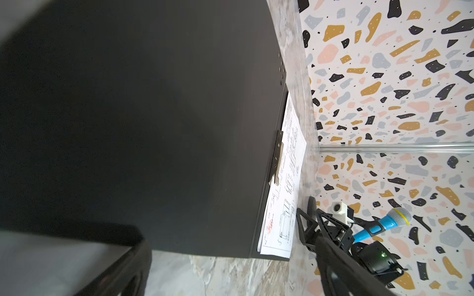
How far does the arm still need to advance before the fingertips are even with the drawing sheet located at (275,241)? I need it in centimeters.
14.8
Is the drawing sheet to the gripper's left or to its right?
right
